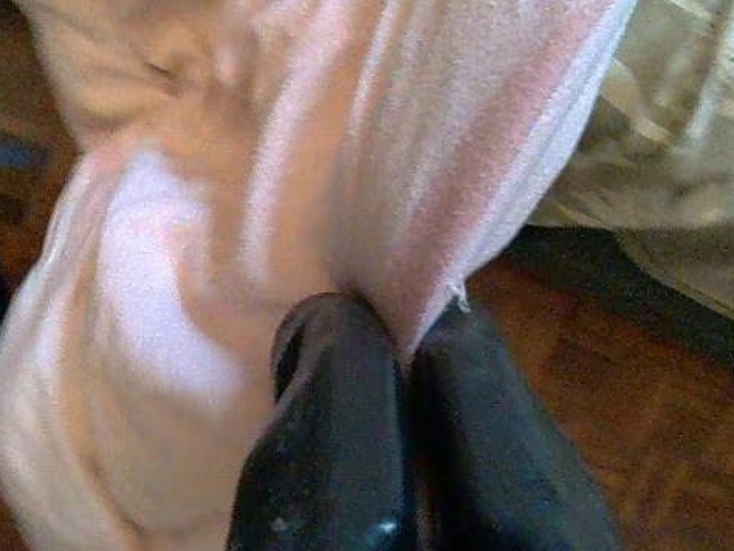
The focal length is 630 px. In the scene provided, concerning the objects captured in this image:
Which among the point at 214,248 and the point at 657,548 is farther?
the point at 657,548

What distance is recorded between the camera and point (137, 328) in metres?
0.119

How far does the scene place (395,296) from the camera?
0.253 feet

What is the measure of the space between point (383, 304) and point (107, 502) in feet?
0.323

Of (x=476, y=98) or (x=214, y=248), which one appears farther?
(x=214, y=248)

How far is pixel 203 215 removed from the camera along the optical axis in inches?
5.04

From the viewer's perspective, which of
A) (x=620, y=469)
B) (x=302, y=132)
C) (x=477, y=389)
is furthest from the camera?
(x=620, y=469)

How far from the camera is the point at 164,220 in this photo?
13.3cm

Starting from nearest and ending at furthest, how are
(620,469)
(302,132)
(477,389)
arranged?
1. (477,389)
2. (302,132)
3. (620,469)

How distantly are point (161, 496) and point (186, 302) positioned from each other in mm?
41

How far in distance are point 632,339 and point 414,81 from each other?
0.916 metres

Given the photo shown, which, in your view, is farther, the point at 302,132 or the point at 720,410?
the point at 720,410

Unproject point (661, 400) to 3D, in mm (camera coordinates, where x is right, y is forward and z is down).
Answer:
(446, 953, 189)

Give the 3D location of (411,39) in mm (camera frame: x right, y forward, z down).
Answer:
(5, 77, -29)

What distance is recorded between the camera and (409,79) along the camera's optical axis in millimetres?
75

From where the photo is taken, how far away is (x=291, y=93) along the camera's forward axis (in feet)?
0.361

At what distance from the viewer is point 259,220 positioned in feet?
0.348

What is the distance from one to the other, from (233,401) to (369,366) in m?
0.051

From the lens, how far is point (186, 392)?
112mm

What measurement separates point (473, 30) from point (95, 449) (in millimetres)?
120

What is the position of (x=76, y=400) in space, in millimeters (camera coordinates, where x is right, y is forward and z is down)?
(-67, 140, 29)

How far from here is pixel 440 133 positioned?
73 millimetres
